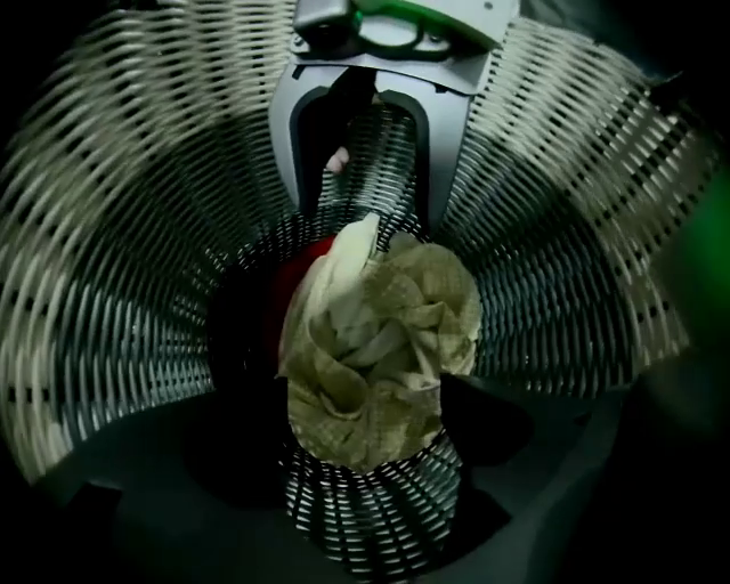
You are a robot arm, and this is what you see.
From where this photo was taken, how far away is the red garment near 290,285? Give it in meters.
The red garment near 290,285 sits about 0.244 meters away.
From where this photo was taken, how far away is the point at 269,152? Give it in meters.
The point at 269,152 sits about 0.140 meters away.
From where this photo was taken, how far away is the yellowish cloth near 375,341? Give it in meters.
The yellowish cloth near 375,341 sits about 0.163 meters away.
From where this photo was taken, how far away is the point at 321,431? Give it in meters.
The point at 321,431 sits about 0.130 meters away.
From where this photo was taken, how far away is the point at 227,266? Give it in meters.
The point at 227,266 sits about 0.184 meters away.
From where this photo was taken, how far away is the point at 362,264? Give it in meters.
The point at 362,264 sits about 0.193 meters away.
